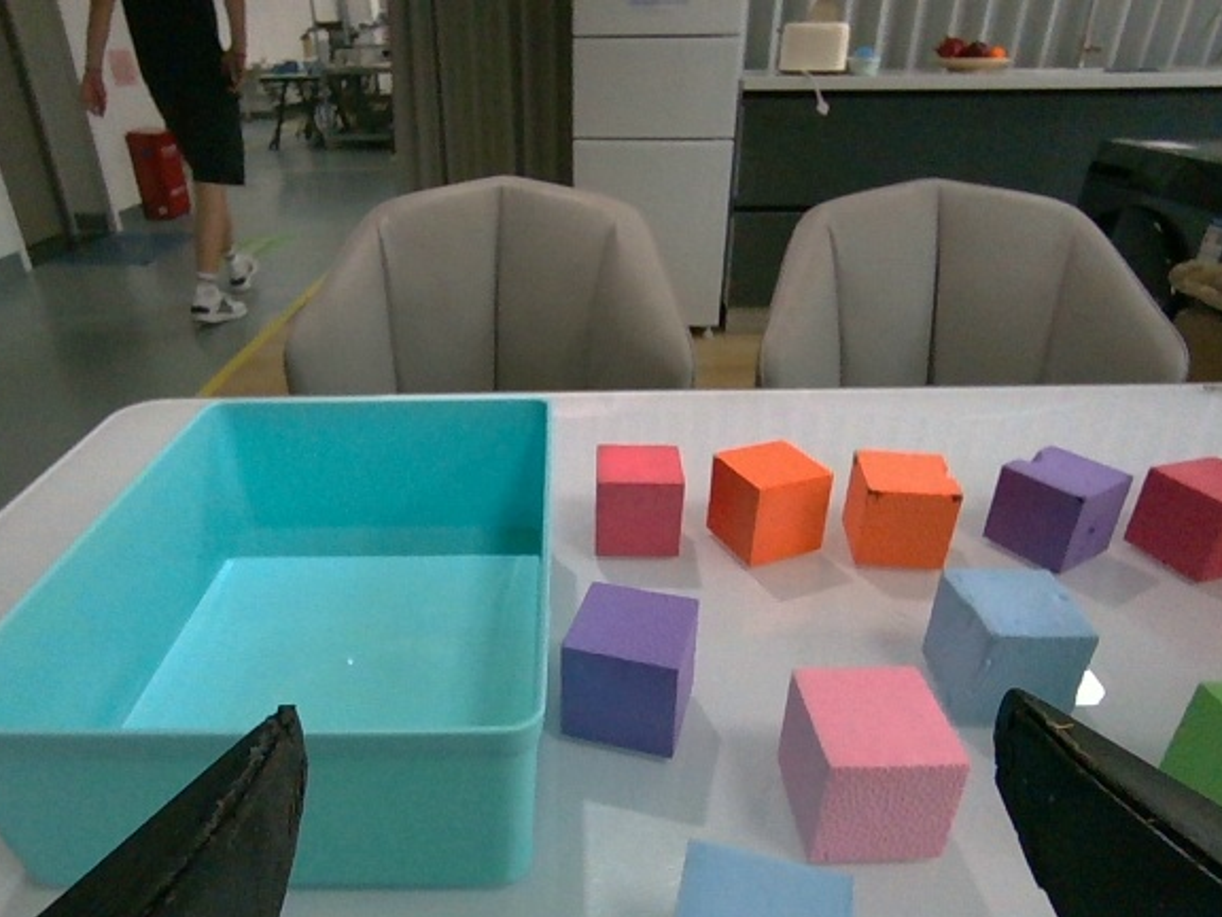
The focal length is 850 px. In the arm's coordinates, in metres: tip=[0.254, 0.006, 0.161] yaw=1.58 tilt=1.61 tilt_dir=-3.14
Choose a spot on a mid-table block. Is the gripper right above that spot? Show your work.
Mid-table block: at (1010, 644)
Going straight down, the gripper lands: below the image
Offset right in the image ≈ 0.229 m
Offset up in the image ≈ 0.261 m
Image right, in the arm's axes = (cos(yaw), sin(yaw)) = (cos(1.58), sin(1.58)) = (-0.009, 1.000)
Image up, in the arm's axes = (-sin(yaw), cos(yaw)) = (-1.000, -0.009)
Move = offset right × image right + offset up × image up = 0.229 × (-0.009, 1.000) + 0.261 × (-1.000, -0.009) = (-0.263, 0.227) m
Target = tip + move = (0.254, 0.006) + (-0.263, 0.227) = (-0.009, 0.233) m
Length of the move = √((-0.263)² + 0.227²) = 0.347 m
Lined up (within 0.02 m)? 0.347 ≥ 0.02, so no
